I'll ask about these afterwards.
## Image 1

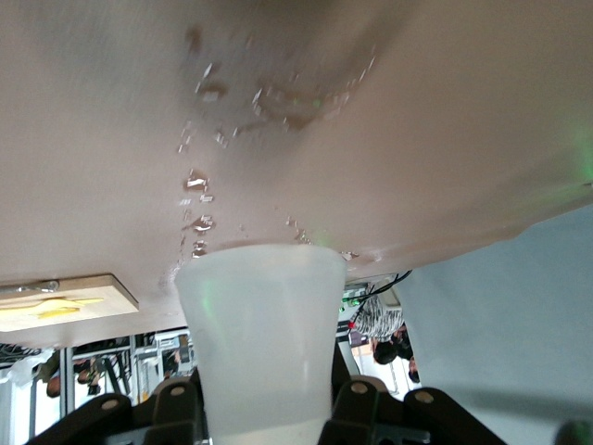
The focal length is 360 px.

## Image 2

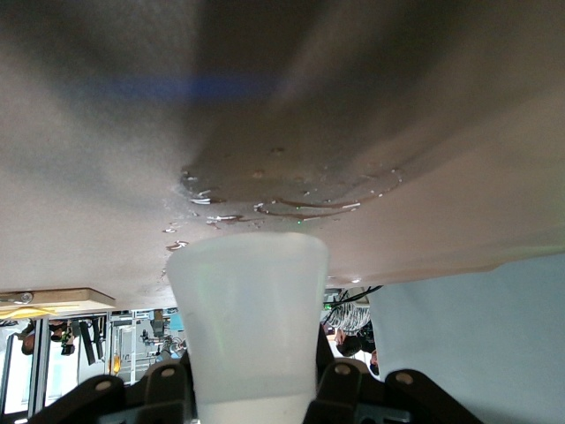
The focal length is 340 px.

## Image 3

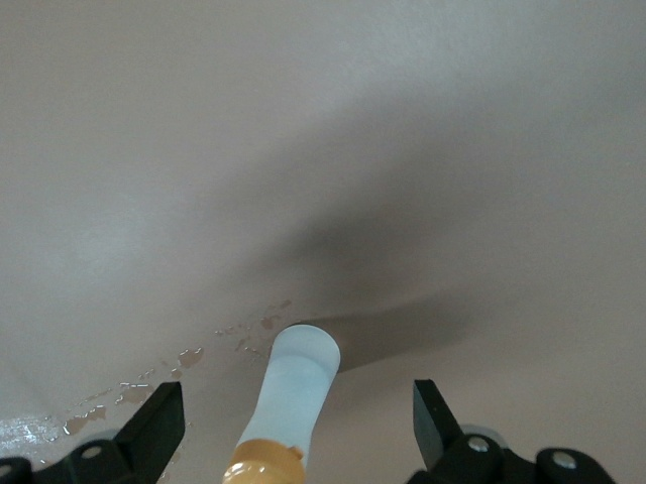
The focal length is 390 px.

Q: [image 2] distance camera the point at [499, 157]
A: Somewhere near 12.4 centimeters.
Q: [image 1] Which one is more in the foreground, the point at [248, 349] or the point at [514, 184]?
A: The point at [248, 349] sits closer.
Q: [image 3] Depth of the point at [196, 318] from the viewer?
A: The point at [196, 318] sits about 41.6 centimeters away.
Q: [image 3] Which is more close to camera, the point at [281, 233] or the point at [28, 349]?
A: It looks like the point at [281, 233] is nearer.
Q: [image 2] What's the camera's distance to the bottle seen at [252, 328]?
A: It's 11.8 centimeters away.
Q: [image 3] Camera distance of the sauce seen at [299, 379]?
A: About 33.0 centimeters.
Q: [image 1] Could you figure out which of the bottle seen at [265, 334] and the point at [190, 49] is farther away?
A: the point at [190, 49]
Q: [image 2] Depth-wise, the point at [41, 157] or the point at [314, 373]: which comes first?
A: That's the point at [41, 157].
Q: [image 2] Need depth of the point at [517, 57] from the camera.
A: Roughly 7.0 centimeters.
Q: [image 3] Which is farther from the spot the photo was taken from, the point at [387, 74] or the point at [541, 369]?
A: That's the point at [541, 369].
